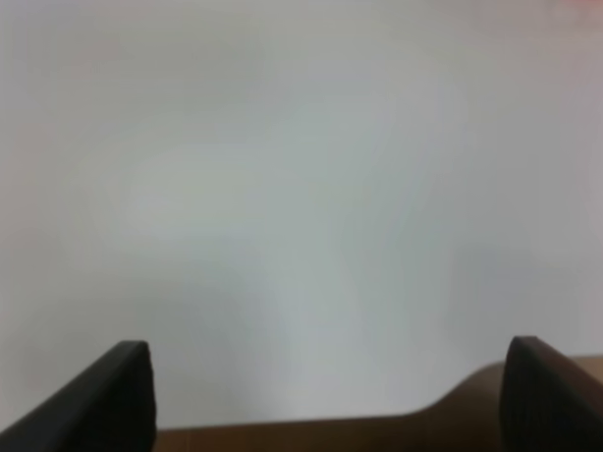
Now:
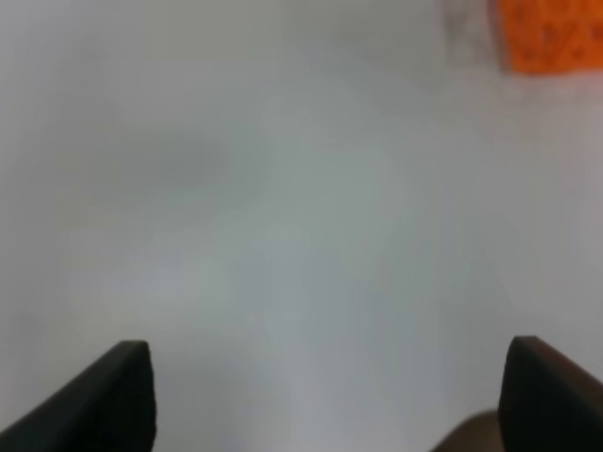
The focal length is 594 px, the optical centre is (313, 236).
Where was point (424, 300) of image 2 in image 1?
[441, 246]
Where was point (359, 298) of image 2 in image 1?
[374, 240]
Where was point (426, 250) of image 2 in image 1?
[448, 193]
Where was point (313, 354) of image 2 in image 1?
[322, 296]
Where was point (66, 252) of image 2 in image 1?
[66, 174]
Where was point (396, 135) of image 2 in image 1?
[425, 62]
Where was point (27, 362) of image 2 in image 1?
[27, 288]
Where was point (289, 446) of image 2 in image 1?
[293, 387]
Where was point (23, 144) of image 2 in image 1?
[18, 52]
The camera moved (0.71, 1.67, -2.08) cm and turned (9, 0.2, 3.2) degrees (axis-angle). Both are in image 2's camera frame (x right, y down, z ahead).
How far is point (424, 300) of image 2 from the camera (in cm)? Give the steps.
In image 1: (441, 246)
Lens distortion: small
Corrected for the turn = (441, 246) rotated by (-9, -0.2, -3.2) degrees = (444, 333)
Parallax in y = 333 - 300 = 33 px
Pixels from centre = 333 - 236 = 97 px
Depth = (focal length · move down - pixels from centre · move ahead) / parallax = (594 · 1.67 - 97 · (-2.08)) / 33 = (991.98 - (-201.76)) / 33 = 1193.74 / 33 = 36.2 cm
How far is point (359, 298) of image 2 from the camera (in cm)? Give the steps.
In image 1: (374, 240)
Lens distortion: small
Corrected for the turn = (374, 240) rotated by (-9, -0.2, -3.2) degrees = (375, 331)
Parallax in y = 331 - 298 = 33 px
Pixels from centre = 331 - 236 = 95 px
Depth = (focal length · move down - pixels from centre · move ahead) / parallax = (594 · 1.67 - 95 · (-2.08)) / 33 = (991.98 - (-197.6)) / 33 = 1189.58 / 33 = 36.0 cm
